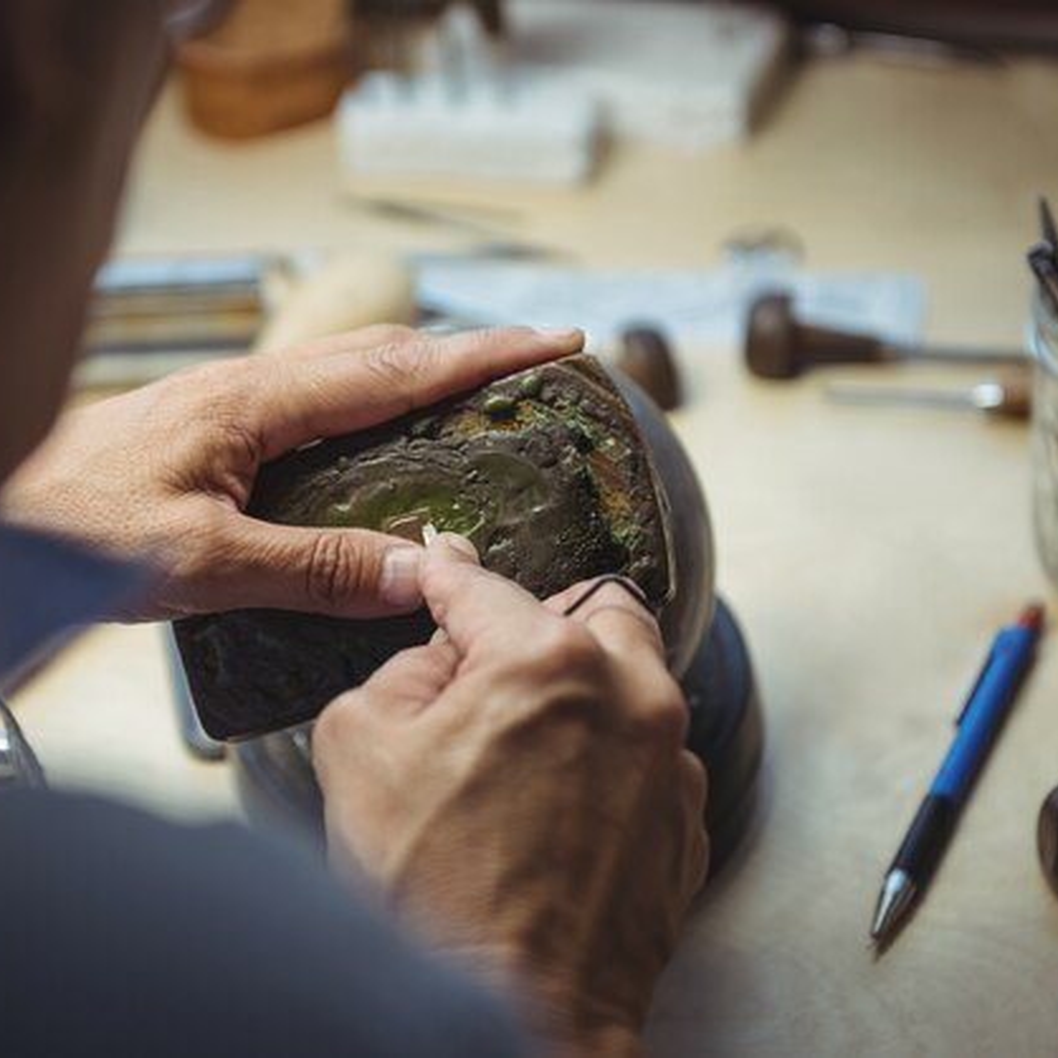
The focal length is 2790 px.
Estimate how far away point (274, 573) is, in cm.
76.4
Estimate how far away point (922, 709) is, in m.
0.881
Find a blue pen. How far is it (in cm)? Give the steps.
Location: (958, 770)
Edges: (877, 945), (1036, 603)
Span in pixels = √((1036 − 877)² + (945 − 603)²) = 377 px
Real span ≈ 11.5 cm
Depth = focal length × real span / span in pixels = 2790 × 11.5 / 377 = 85.1 cm
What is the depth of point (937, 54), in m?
1.226
